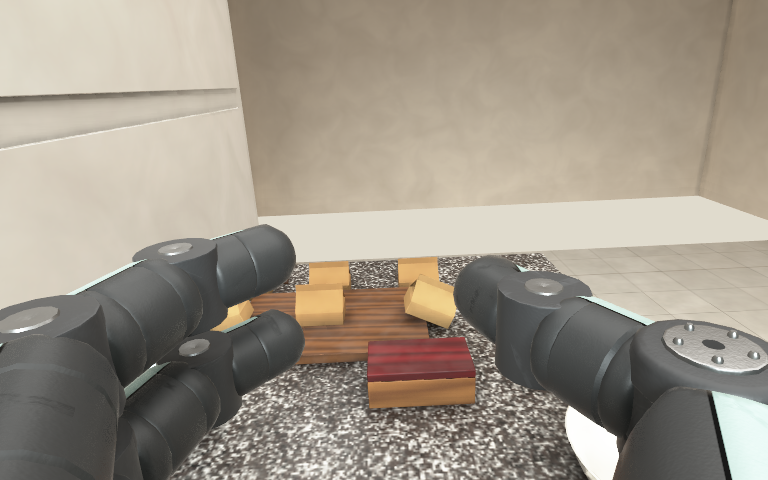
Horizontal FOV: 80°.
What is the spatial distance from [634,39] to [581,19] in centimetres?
61.6

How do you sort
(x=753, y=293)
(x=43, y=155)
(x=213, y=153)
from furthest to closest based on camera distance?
(x=753, y=293) > (x=213, y=153) > (x=43, y=155)

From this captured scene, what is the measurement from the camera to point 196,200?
4.900 feet

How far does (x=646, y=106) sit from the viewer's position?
5056 mm

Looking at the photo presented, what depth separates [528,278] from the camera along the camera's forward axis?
0.129m

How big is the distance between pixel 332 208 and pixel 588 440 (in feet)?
16.056

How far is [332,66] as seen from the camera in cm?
489.0

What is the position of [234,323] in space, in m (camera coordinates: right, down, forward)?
(-0.308, 0.172, 0.948)

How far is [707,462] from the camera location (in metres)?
0.063

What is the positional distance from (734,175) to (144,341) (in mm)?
6052

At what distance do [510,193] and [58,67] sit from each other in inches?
194.85

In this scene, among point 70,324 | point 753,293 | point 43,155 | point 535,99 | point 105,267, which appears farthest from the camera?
point 535,99

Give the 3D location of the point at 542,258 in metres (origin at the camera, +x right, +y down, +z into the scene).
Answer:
(0.450, 0.053, 1.306)

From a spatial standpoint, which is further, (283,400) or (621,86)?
(621,86)

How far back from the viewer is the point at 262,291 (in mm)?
138

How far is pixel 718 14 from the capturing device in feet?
15.634

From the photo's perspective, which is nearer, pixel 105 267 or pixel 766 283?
pixel 105 267

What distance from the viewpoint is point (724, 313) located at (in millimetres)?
2796

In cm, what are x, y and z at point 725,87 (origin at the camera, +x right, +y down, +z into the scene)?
(362.8, -162.0, 488.4)

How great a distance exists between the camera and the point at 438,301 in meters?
0.952

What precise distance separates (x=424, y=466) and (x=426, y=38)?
4.851 metres

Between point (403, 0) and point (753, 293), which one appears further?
point (403, 0)

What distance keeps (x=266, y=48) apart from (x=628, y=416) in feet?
17.432
